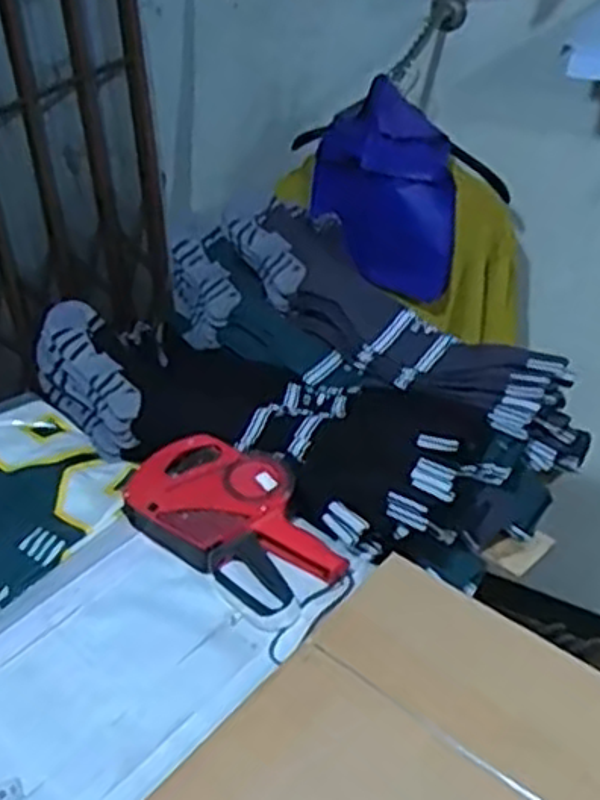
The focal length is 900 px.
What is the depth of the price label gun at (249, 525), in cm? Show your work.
Edges: (151, 456), (335, 585)
True span ≈ 21.9 cm
Span in the image = sqrt((335 - 151)^2 + (585 - 456)^2) = 225 px
Distance from the camera = focal length * true span / span in the image = 900 * 21.9 / 225 = 87.6 cm
